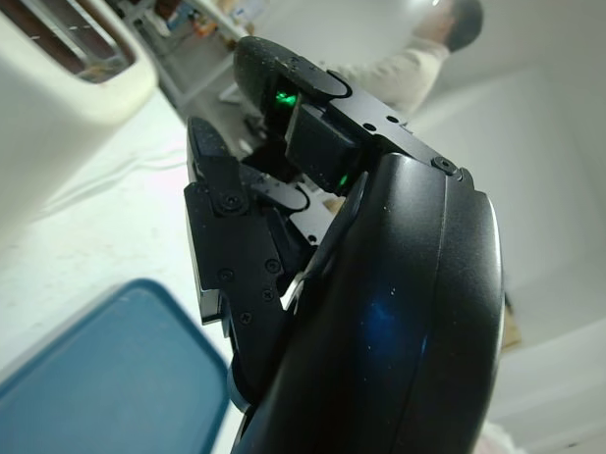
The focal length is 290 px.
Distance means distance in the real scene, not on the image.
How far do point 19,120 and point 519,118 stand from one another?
2826 mm

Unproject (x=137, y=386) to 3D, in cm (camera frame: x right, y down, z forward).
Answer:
(-13.4, 13.0, 23.5)

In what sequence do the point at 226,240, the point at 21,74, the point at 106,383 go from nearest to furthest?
the point at 226,240
the point at 21,74
the point at 106,383

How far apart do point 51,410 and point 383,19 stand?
2.855 m

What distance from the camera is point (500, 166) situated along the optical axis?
7.651 feet

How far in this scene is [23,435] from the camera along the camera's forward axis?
159mm

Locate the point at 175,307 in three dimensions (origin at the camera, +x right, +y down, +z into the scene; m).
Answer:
(-0.131, 0.082, 0.298)

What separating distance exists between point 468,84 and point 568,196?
1.144 metres

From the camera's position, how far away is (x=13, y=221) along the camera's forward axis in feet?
0.528

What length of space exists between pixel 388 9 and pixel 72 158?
280.6cm

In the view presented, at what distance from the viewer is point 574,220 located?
2.327m

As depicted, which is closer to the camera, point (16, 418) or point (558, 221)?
point (16, 418)

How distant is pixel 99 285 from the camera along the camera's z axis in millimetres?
249

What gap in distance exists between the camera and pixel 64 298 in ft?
0.718

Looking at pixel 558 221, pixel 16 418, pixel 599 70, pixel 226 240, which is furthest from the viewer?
pixel 558 221

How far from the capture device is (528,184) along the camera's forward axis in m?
2.326

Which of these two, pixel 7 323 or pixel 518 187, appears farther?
pixel 518 187

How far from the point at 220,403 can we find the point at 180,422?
0.167ft

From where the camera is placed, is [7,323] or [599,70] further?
[599,70]

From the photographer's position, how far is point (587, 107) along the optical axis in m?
2.111

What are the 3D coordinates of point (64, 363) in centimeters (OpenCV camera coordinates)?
(-16.6, 9.5, 19.7)

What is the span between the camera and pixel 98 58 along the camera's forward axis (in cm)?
15.7

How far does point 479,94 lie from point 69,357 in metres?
2.737
